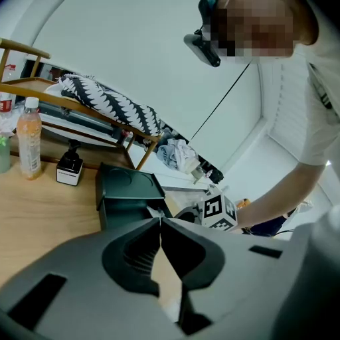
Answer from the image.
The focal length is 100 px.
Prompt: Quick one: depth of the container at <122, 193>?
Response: 28.6 cm.

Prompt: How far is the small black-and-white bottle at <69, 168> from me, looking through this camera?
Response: 20.8 cm.

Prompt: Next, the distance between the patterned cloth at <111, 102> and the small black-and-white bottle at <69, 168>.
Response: 22.3 cm.

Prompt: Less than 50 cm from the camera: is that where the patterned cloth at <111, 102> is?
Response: Yes.

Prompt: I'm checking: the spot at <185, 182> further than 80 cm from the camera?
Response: Yes.

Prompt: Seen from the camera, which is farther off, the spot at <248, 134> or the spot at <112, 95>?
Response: The spot at <248, 134>.

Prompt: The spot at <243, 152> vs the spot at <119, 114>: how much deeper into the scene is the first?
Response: 208.3 cm.

